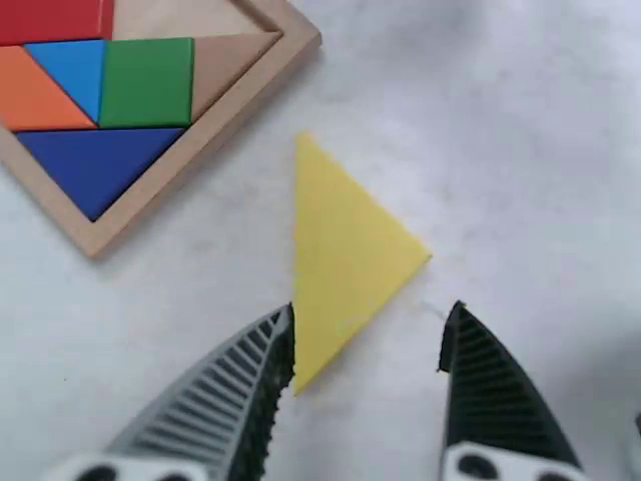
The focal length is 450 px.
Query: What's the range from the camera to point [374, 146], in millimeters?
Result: 176 millimeters
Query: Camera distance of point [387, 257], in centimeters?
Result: 16.6 centimeters
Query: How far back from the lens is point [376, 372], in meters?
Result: 0.164 meters
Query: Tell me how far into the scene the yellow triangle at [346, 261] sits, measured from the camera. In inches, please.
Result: 6.6 inches
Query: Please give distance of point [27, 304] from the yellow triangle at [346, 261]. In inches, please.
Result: 5.0 inches
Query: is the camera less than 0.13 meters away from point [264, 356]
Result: yes
